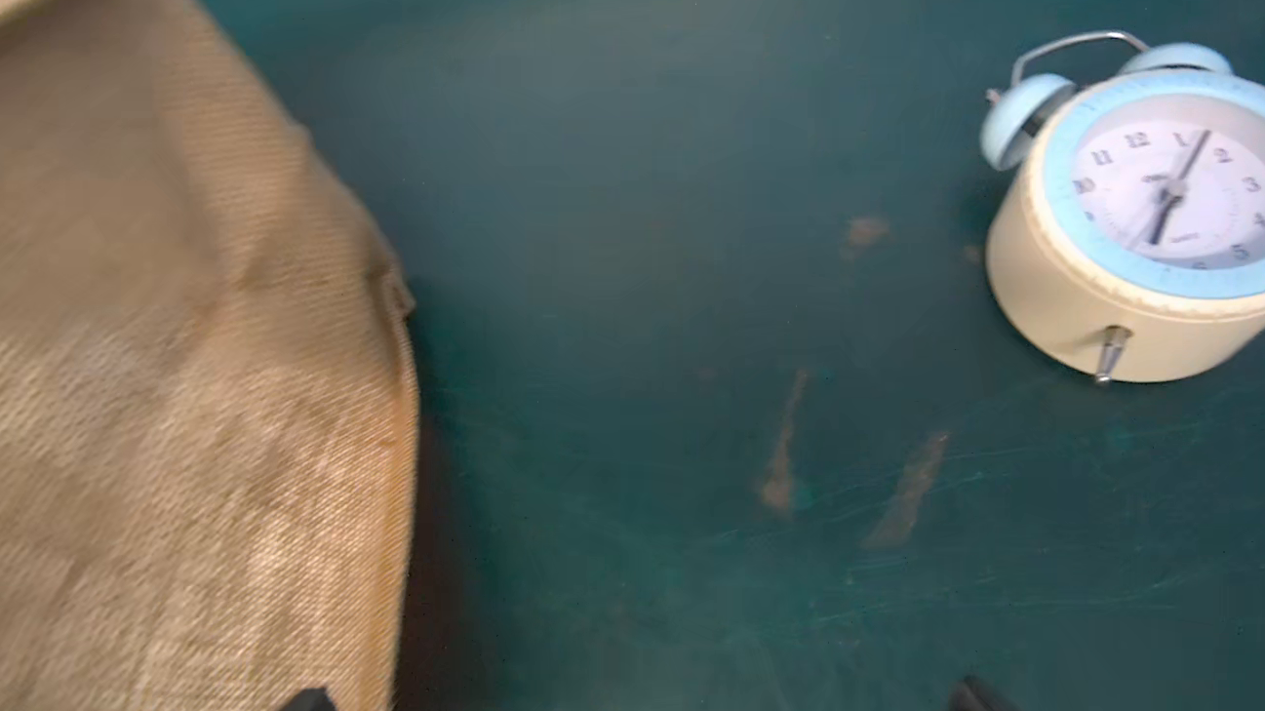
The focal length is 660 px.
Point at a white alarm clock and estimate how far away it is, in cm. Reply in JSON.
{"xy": [1176, 217], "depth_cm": 20.0}
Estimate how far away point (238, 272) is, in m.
0.21
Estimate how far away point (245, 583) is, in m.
0.19
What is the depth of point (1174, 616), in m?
0.20
